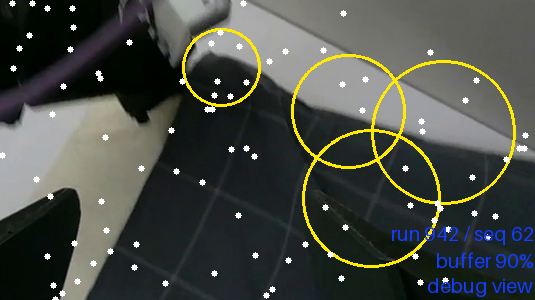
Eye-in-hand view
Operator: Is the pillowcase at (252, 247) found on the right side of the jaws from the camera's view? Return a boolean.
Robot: true
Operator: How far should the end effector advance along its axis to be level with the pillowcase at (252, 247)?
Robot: 126 mm
